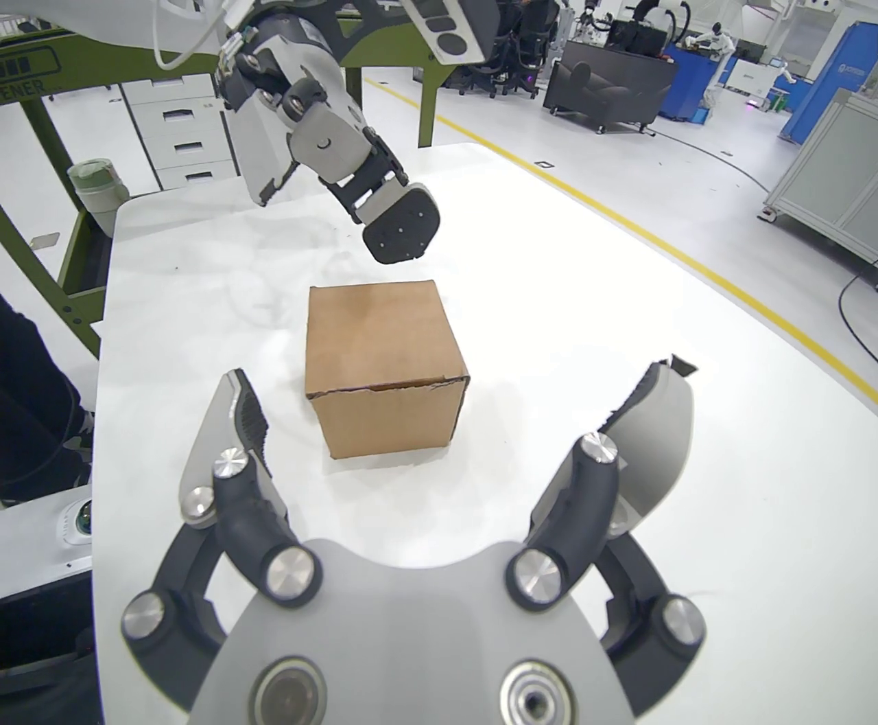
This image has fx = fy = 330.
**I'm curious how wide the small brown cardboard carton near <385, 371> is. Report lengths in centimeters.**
About 8.3 cm.

